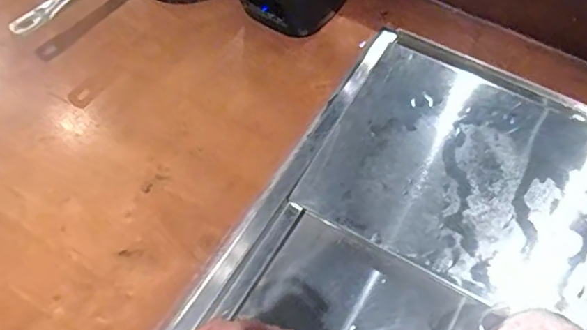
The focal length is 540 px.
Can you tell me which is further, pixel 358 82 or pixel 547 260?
pixel 358 82

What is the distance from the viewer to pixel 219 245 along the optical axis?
0.650 meters

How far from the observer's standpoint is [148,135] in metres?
0.734

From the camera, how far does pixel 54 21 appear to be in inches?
31.55

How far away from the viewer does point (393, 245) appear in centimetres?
63.1

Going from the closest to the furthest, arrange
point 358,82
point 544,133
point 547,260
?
point 547,260 < point 544,133 < point 358,82

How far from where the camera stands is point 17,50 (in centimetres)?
80.6

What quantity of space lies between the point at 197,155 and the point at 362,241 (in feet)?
0.782

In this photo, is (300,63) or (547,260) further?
(300,63)

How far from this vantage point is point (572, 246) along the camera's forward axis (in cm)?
59.4

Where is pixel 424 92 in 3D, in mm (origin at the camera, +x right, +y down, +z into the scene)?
(169, -94, 686)

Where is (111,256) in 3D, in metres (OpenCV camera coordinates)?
(-0.207, 0.104, 0.655)

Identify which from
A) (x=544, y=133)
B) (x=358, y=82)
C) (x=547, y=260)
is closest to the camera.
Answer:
(x=547, y=260)

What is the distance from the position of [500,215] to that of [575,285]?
0.358 ft

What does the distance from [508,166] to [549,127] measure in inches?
3.11

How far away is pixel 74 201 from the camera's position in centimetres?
68.8

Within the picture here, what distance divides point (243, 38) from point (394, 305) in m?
0.422

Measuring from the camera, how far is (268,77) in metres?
0.756

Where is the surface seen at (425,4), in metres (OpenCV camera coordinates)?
(0.194, -0.236, 0.775)

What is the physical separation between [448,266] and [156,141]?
0.398 metres

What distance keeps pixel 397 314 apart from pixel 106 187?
1.253 ft

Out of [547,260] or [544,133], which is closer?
[547,260]

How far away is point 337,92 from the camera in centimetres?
72.4
